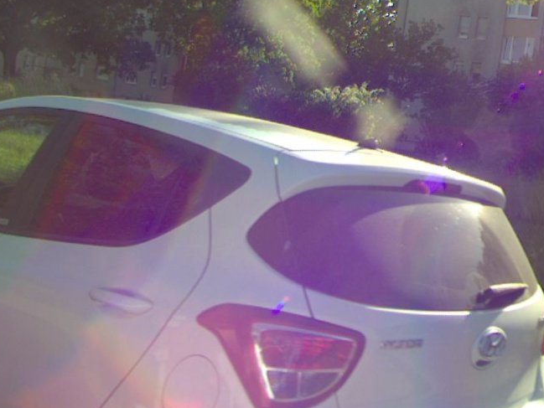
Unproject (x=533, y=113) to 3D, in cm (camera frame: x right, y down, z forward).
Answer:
(966, -321, 2970)

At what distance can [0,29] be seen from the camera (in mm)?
54641

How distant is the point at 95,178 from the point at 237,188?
57 cm

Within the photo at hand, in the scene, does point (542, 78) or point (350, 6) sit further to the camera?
point (350, 6)

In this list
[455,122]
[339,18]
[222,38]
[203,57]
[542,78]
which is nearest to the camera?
[542,78]

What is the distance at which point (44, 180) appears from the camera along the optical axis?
2917 mm

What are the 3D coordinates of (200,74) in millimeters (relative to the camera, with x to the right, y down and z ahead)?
(-5091, -9430, 64868)

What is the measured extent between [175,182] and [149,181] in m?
0.26

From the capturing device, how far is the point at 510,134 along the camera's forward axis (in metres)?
30.6

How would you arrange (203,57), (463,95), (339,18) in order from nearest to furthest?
(463,95) → (203,57) → (339,18)

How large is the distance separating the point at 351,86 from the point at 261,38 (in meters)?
10.2

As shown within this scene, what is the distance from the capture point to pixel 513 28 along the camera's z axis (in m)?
46.2

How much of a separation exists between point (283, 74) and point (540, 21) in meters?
19.9

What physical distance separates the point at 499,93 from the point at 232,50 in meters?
26.4

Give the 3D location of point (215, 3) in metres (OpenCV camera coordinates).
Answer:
(-3.73, -13.39, 59.00)

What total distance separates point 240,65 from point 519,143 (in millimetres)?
27156

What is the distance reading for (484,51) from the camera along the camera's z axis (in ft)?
155

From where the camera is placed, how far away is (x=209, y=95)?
197 ft

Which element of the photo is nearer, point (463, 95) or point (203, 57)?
point (463, 95)

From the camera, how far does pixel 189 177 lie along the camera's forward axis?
8.18 ft

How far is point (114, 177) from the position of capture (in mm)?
2820

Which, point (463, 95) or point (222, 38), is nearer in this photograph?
point (463, 95)

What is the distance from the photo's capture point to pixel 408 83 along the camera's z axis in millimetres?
29423
